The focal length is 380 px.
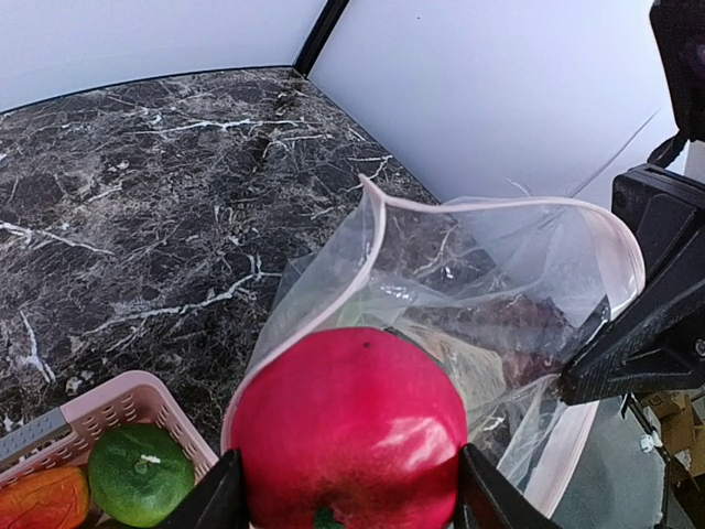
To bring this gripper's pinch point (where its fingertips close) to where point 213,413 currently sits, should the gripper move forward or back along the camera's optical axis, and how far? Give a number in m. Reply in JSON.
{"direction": "forward", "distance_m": 0.193}

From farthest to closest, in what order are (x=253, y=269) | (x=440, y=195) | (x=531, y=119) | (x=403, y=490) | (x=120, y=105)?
1. (x=440, y=195)
2. (x=531, y=119)
3. (x=120, y=105)
4. (x=253, y=269)
5. (x=403, y=490)

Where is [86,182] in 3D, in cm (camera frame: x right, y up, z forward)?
(-27.9, 9.1, 34.0)

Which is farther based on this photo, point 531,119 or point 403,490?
point 531,119

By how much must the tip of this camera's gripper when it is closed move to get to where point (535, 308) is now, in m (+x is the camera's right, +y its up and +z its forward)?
(0.059, 0.041, 0.016)

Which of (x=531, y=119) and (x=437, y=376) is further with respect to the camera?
(x=531, y=119)

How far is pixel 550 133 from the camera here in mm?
553

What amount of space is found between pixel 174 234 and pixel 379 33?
582mm

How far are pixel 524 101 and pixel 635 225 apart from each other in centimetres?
54.6

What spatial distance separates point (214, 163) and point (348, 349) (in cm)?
41.6

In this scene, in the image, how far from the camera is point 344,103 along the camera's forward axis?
2.555 feet

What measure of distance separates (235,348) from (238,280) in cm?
7.4

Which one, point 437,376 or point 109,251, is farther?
point 109,251

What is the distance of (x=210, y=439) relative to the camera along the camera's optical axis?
0.891ft

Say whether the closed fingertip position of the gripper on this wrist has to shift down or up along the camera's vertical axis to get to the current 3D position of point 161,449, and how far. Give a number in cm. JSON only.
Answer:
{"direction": "down", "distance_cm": 6.3}

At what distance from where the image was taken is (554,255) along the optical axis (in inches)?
4.07

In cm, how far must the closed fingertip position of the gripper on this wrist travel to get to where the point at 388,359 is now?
3.1

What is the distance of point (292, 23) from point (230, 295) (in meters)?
0.590

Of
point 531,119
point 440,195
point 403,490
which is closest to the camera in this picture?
point 403,490

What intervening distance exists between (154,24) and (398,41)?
1.478ft

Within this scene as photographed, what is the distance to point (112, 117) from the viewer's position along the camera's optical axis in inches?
16.08

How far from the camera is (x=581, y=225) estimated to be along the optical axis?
96mm

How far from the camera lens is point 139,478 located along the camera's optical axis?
0.601 feet

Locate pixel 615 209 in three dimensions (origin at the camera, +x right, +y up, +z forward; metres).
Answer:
(0.118, 0.024, 0.133)

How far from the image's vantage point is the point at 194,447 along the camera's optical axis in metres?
0.205

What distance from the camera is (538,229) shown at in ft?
0.340

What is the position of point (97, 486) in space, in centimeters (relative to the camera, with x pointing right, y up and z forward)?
(-15.2, -13.7, 17.2)
